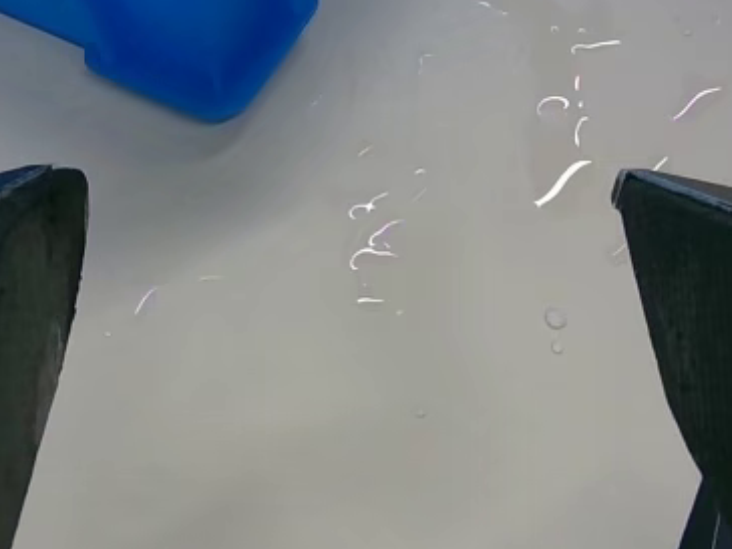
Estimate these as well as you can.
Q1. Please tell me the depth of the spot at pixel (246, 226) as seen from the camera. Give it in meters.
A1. 0.199 m

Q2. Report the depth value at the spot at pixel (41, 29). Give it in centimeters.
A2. 22.8 cm

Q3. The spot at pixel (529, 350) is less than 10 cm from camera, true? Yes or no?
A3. no

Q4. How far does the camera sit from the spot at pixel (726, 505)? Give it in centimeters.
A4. 8.0 cm

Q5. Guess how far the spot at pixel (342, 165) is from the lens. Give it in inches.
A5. 8.1 in

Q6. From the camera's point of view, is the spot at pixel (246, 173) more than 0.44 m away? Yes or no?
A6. no

